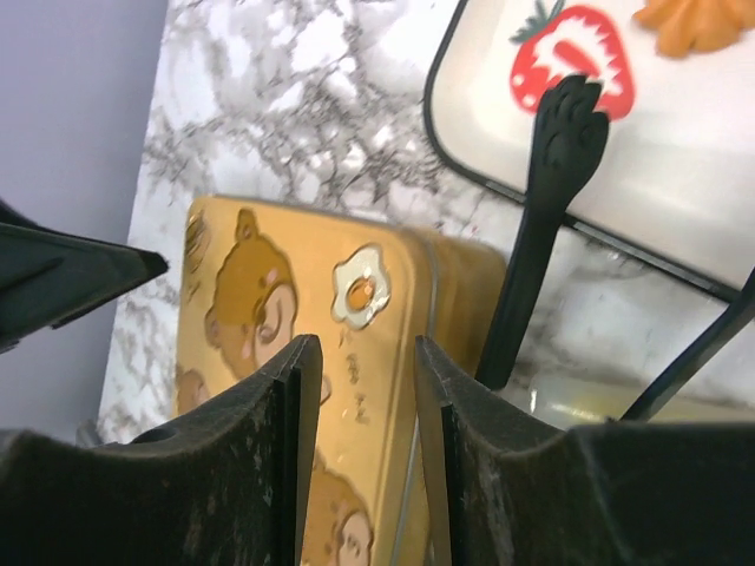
Does the strawberry tray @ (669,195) lie on the left-hand or right-hand side of the gripper? Tell me briefly.
The strawberry tray lies to the gripper's right.
How far should I advance the hand so its fingertips are level with the strawberry tray? Report lengths in centimetres. Use a full sentence.
Along the gripper's pointing direction, the strawberry tray lies ahead of the fingertips by 5.3 cm.
